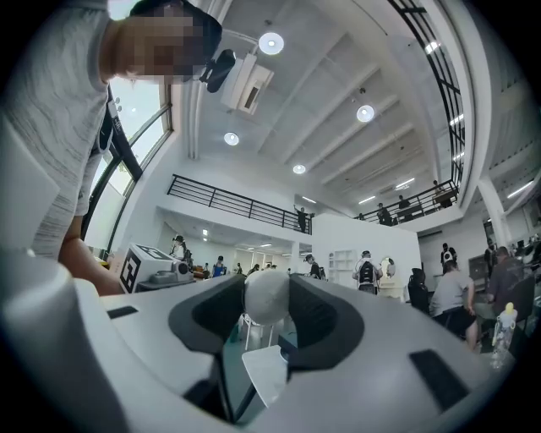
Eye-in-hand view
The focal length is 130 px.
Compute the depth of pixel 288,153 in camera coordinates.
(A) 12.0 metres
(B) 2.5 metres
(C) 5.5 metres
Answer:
(C) 5.5 metres
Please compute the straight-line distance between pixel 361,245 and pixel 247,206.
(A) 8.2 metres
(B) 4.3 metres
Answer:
(B) 4.3 metres
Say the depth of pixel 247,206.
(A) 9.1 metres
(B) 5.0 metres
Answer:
(B) 5.0 metres
